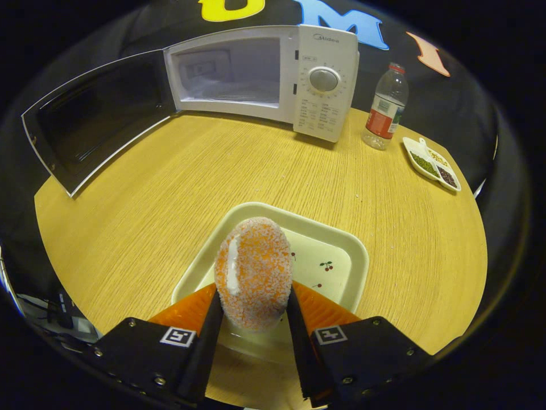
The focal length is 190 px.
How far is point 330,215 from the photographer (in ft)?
0.646

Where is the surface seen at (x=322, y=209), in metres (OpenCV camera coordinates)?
(0.057, 0.005, 0.202)

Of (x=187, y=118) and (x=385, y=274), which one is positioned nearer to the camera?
(x=385, y=274)

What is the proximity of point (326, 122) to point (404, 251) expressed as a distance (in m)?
0.244

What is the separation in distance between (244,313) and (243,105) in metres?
0.374

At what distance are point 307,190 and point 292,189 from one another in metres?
0.019

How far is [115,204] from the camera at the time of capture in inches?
7.04

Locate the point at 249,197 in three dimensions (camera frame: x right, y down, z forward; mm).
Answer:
(-26, -9, 204)

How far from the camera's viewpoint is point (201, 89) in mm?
324

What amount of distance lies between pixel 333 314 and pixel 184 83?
512mm

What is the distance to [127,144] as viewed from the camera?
255 mm

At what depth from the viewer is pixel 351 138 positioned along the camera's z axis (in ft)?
1.070

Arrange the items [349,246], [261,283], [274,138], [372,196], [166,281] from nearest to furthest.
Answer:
[261,283] < [166,281] < [349,246] < [372,196] < [274,138]

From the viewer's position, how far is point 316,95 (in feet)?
0.737

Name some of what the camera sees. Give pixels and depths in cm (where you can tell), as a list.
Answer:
- food (253, 272): 10.4 cm
- table (161, 199): 19.2 cm
- bottle (384, 108): 24.2 cm
- small divided dish (431, 162)
- tray (337, 250): 16.9 cm
- microwave (323, 80): 19.5 cm

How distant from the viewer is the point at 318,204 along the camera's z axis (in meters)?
0.206

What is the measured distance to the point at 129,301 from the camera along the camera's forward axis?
0.361 feet

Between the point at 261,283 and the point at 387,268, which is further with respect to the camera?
the point at 387,268
